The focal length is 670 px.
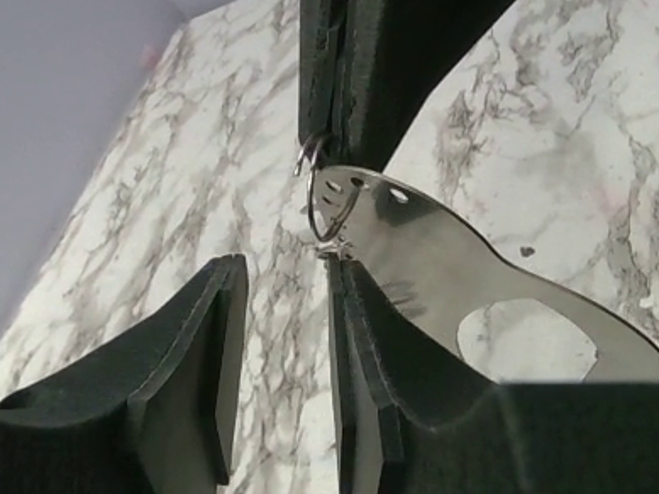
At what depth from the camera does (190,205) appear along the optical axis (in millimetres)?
645

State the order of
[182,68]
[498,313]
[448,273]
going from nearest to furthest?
[448,273] → [498,313] → [182,68]

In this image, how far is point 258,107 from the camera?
0.680m

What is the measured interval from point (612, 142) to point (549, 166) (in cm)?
4.0

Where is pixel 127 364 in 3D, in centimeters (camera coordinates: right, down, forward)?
(-2.7, 1.6, 8.9)

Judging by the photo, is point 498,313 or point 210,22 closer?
point 498,313

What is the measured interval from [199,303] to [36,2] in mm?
799

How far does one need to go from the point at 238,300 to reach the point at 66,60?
0.770 meters

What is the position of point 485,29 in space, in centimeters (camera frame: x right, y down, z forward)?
(3.8, -5.4, 16.1)

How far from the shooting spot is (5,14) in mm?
742

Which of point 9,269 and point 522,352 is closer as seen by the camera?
point 522,352

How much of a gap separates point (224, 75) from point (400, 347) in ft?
2.364

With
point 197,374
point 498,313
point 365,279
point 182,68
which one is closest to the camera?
point 197,374

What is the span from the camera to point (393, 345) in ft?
0.319

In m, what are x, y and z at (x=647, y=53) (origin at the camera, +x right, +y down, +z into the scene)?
(0.213, -0.130, 0.437)

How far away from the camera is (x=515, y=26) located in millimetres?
526

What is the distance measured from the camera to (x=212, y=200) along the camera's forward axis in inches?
24.69

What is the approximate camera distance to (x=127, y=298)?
0.613 metres

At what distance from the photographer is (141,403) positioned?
7.3 cm

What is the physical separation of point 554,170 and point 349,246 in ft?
1.003

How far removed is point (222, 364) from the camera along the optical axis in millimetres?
128

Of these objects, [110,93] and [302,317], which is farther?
[110,93]
